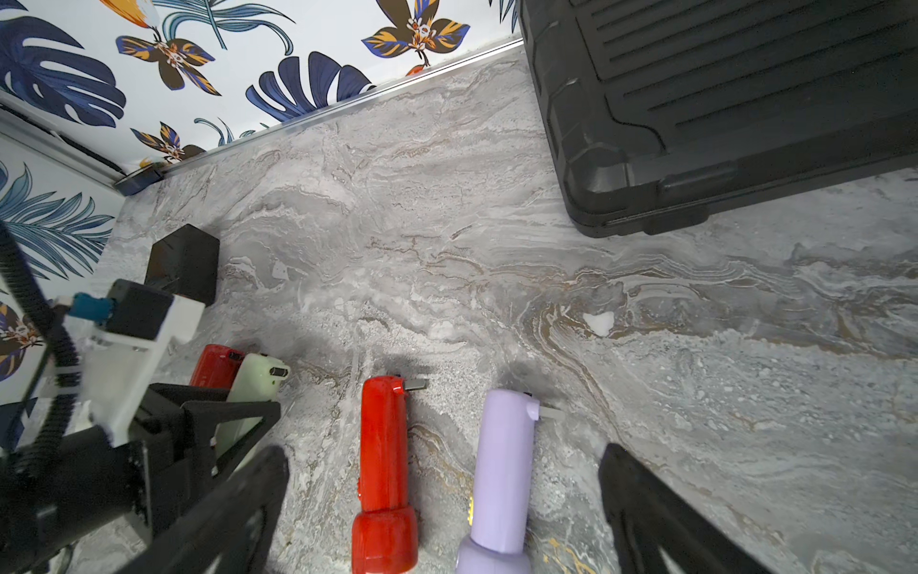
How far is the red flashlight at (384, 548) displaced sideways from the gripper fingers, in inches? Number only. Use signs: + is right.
-1.7

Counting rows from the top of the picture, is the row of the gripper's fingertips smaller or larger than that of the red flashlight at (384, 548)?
smaller

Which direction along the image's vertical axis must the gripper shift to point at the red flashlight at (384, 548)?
down

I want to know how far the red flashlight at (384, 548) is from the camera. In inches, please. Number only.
8.7

